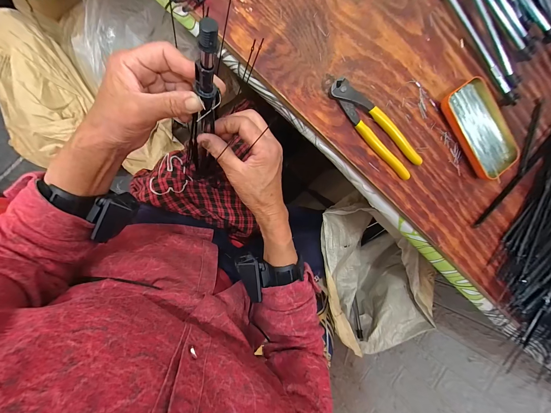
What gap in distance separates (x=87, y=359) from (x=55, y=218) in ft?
0.552

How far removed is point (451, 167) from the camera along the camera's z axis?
1.166 feet

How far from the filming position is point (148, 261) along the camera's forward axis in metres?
0.335

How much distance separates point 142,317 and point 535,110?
614 millimetres

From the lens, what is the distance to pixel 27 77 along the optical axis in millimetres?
632

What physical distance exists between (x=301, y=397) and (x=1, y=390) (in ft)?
0.816

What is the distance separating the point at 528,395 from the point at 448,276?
1.314 feet

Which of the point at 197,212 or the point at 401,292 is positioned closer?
the point at 197,212

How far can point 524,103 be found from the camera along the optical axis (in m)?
0.377

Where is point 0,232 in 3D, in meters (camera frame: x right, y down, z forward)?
(-0.288, 0.028, 0.246)

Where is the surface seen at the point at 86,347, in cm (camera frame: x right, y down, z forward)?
(-13.1, 9.8, 16.3)

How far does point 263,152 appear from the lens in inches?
10.55

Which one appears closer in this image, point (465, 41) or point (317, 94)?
point (317, 94)

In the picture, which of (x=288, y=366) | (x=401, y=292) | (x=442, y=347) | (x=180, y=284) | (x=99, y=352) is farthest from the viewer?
(x=442, y=347)

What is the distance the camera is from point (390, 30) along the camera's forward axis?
0.328m

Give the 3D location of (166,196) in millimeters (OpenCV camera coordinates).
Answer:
(-200, -18, 428)

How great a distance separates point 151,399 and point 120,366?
3.2cm

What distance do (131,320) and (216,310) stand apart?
0.384 feet

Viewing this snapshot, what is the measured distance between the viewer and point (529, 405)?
49.5 cm

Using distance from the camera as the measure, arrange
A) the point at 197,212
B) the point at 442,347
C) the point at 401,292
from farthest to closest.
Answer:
the point at 442,347 > the point at 401,292 > the point at 197,212

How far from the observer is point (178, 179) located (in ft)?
1.464

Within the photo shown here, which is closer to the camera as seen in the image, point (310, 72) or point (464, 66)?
point (310, 72)

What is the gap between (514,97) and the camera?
0.350m
